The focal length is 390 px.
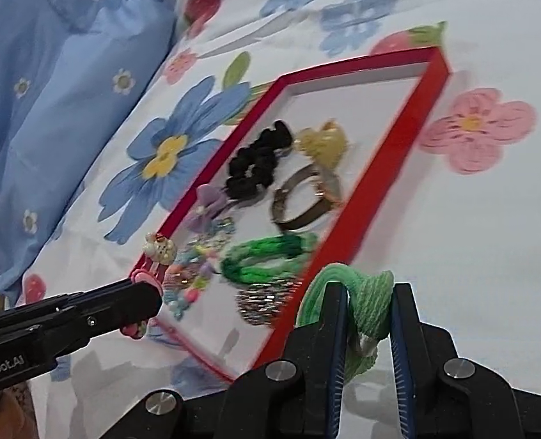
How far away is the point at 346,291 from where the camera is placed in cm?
11.6

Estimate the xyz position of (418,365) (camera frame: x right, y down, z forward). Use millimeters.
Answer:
(31, 33, 79)

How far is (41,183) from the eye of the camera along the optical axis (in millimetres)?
641

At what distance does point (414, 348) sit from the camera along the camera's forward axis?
3.34 inches

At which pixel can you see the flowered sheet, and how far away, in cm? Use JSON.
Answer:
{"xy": [516, 61], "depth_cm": 23.7}

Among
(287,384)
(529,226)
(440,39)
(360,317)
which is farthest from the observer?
(440,39)

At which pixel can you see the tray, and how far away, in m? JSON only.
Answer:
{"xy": [393, 151], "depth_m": 0.247}

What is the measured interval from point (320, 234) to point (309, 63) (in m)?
0.28

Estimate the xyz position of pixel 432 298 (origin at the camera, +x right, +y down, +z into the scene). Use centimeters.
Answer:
(8.1, 4.2, 18.7)

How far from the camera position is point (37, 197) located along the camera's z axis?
24.99 inches

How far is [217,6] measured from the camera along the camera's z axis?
0.65 m

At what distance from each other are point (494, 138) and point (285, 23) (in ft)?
1.25

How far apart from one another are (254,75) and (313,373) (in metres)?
0.47

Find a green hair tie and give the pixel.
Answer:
(366,287)

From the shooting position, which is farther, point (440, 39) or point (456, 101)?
point (440, 39)

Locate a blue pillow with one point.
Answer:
(35,53)

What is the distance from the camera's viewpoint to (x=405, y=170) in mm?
252

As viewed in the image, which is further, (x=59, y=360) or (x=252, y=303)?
(x=59, y=360)

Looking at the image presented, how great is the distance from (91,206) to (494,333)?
595mm

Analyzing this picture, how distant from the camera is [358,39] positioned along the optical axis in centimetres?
41.2

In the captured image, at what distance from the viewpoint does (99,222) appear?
539 millimetres
